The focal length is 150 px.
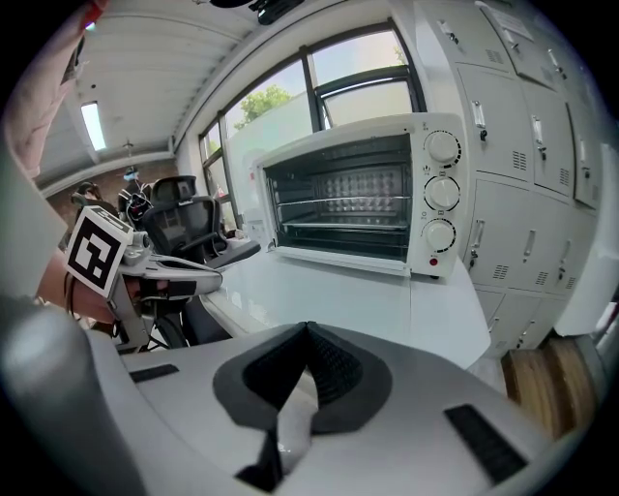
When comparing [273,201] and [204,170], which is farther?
[204,170]

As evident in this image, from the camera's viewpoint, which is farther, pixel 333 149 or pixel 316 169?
pixel 316 169

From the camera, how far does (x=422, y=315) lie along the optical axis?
170 millimetres

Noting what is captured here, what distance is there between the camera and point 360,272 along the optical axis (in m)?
0.29

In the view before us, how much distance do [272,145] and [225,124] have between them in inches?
48.16

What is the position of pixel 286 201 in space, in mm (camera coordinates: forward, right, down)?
(409, -62, -141)

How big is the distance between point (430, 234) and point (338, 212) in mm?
363

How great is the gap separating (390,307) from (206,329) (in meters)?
0.66

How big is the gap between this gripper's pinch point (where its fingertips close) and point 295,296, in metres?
0.15

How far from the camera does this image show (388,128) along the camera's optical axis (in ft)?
0.53

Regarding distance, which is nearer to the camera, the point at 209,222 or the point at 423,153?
the point at 423,153

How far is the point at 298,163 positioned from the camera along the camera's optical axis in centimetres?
32.1

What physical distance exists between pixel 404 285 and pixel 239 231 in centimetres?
248.1

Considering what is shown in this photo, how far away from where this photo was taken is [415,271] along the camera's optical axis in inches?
8.56

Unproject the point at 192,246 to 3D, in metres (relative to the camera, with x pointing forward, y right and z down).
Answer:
(0.762, -0.705, -0.026)

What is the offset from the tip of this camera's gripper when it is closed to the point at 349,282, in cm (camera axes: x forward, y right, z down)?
(16.6, 8.6, 0.8)

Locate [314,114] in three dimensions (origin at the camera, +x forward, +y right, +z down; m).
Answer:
(1.058, 0.059, -1.245)

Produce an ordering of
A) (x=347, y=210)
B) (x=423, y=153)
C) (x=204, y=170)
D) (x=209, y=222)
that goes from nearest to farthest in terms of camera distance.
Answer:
(x=423, y=153), (x=347, y=210), (x=209, y=222), (x=204, y=170)

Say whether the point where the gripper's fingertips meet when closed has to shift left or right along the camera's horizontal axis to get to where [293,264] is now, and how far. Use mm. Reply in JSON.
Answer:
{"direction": "left", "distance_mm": 31}

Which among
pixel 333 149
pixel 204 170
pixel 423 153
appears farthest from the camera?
pixel 204 170

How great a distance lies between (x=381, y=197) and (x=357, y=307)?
1.175 ft

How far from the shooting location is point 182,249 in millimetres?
721

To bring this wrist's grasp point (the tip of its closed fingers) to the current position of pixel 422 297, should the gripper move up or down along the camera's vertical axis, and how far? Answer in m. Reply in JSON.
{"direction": "down", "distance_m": 0.024}

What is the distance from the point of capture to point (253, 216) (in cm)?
117.8

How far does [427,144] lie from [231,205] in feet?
8.91

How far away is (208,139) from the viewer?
6.893 feet

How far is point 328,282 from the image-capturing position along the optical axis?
11.17 inches
